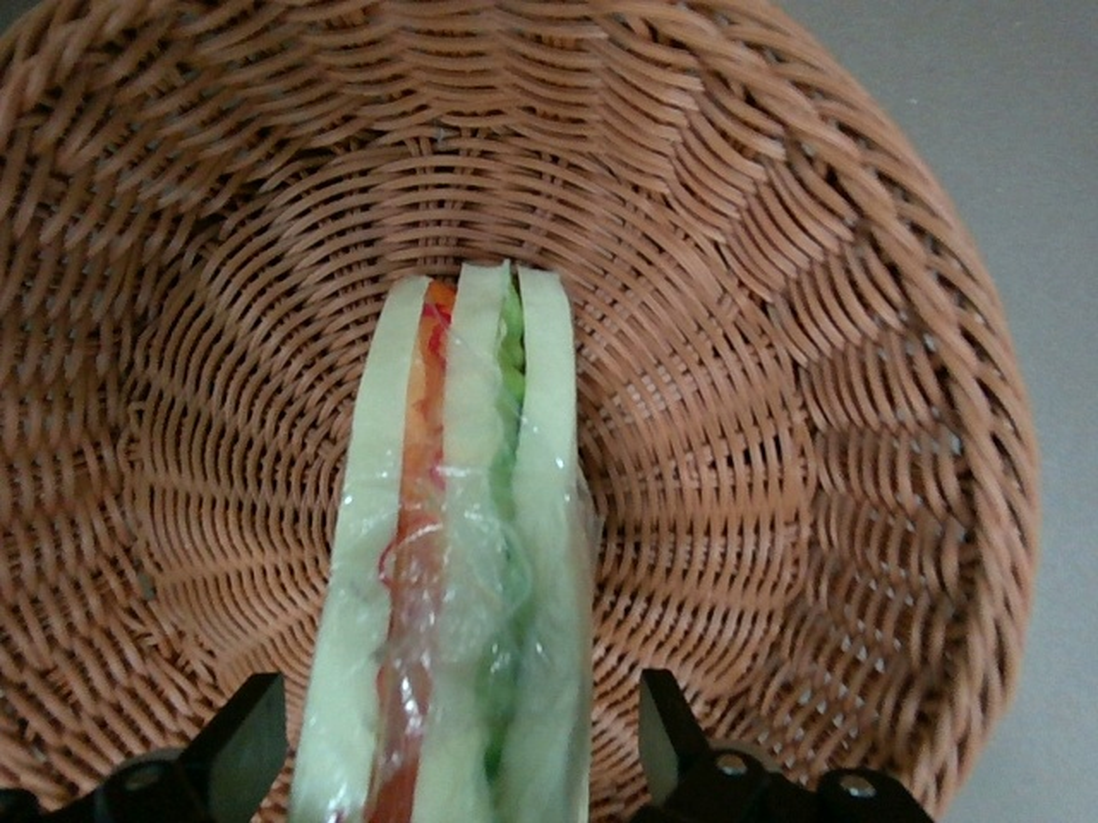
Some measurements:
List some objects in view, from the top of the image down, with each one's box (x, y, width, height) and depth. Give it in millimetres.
brown wicker basket: [0, 0, 1038, 821], 186 mm
wrapped sandwich: [290, 262, 305, 561], 144 mm

